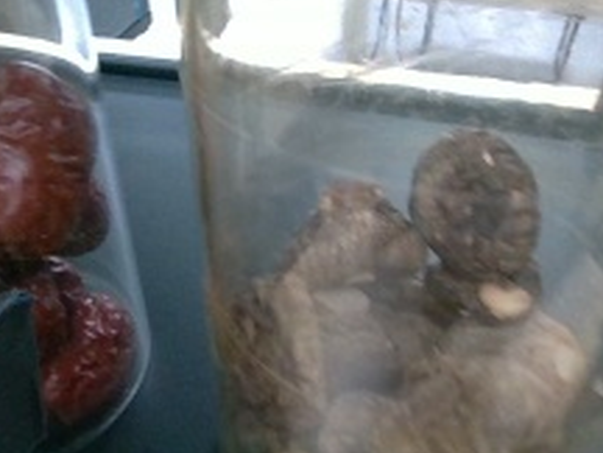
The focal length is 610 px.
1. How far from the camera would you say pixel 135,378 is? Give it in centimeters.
13.0 cm
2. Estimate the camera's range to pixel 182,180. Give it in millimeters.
201 mm
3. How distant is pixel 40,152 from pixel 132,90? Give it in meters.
0.177 m
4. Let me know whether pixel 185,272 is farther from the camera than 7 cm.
Yes
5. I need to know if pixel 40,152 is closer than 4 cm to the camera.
No
